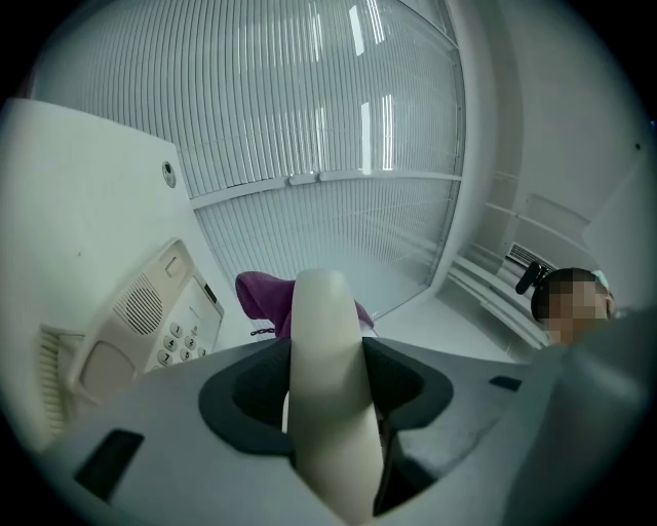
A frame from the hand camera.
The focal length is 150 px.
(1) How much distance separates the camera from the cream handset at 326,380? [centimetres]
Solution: 7.4 cm
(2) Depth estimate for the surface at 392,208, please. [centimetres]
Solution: 76.7 cm
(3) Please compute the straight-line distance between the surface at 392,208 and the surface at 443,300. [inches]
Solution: 61.6 in
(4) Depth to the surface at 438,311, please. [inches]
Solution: 58.9 in
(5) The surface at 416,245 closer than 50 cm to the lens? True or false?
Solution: false
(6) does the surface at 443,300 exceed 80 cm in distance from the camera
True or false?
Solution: true
